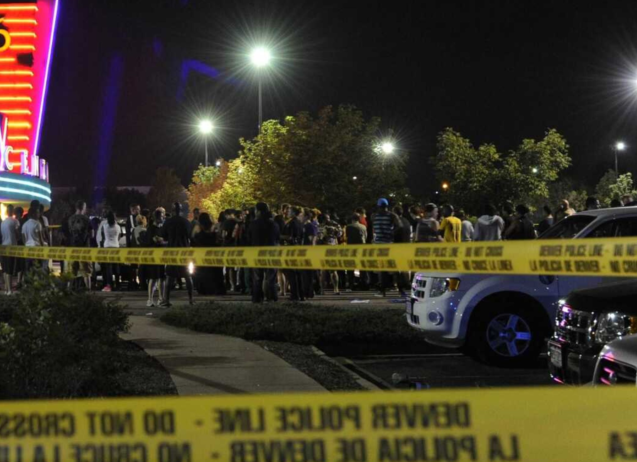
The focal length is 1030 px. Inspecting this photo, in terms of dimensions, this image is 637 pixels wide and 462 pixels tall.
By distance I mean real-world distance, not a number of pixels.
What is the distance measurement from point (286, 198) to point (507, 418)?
5088 centimetres

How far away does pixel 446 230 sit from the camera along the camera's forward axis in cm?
1738

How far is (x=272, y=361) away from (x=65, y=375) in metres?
3.70

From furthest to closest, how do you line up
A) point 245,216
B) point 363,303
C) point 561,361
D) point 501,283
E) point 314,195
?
point 314,195
point 245,216
point 363,303
point 501,283
point 561,361

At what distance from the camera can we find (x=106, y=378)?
27.0ft

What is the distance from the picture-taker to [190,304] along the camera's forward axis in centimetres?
1710

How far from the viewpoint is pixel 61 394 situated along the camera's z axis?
7.28 meters

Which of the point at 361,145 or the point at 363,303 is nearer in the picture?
the point at 363,303

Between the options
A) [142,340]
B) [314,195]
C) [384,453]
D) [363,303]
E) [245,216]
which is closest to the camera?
[384,453]

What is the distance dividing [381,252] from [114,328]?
562 cm

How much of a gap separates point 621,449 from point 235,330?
10.6 m

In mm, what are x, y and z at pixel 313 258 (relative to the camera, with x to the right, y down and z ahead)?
(-32, 161, 5988)

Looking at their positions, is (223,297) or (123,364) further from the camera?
(223,297)

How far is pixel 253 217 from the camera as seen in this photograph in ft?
65.9

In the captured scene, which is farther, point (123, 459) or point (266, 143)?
point (266, 143)

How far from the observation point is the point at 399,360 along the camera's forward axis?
1170 centimetres

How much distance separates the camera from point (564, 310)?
26.0 ft

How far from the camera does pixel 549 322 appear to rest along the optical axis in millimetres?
10738

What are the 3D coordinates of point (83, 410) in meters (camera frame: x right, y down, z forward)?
(-0.76, 0.58, 3.34)

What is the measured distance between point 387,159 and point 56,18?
2456 cm

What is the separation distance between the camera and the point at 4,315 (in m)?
15.2

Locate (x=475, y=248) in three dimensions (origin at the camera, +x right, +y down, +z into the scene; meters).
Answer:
(0.75, 0.08, 4.97)

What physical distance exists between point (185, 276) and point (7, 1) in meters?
55.9
